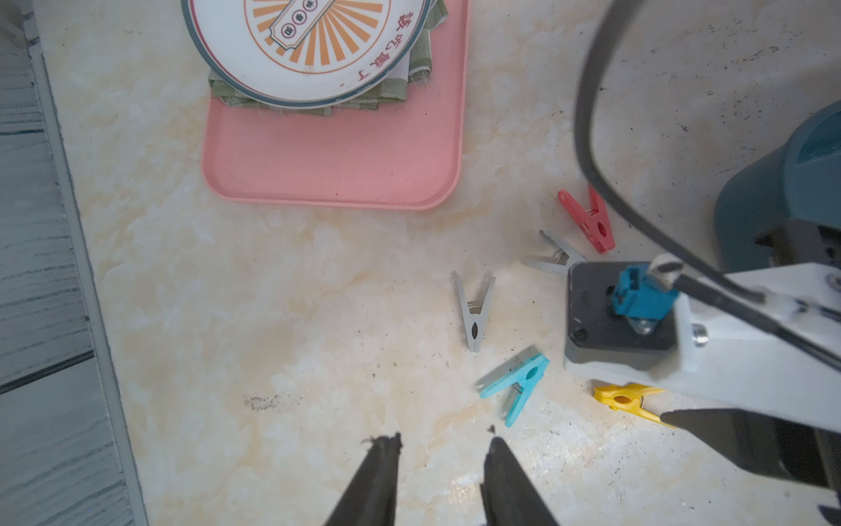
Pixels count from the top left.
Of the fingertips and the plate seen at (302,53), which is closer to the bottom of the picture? The fingertips.
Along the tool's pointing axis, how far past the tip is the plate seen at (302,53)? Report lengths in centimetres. 23.3 cm.
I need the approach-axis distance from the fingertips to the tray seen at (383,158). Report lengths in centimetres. 20.0 cm.
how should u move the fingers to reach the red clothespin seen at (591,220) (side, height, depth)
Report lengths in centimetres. Right 12.2 cm, up 2.4 cm and forward 15.3 cm.
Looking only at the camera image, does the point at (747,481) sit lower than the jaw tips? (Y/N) Y.
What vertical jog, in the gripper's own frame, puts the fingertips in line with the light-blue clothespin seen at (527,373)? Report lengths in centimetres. Down 6.7 cm.
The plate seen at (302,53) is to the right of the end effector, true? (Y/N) N.
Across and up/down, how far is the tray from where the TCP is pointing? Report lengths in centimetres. Left 3.8 cm and up 6.0 cm.
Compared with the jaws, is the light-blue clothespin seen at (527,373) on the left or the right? Right.
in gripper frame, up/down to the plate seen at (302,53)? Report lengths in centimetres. Up 13.2 cm.
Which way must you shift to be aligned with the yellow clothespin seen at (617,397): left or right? Right.
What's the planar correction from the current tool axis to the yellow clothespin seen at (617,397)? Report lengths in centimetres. Right 13.6 cm and down 8.1 cm.
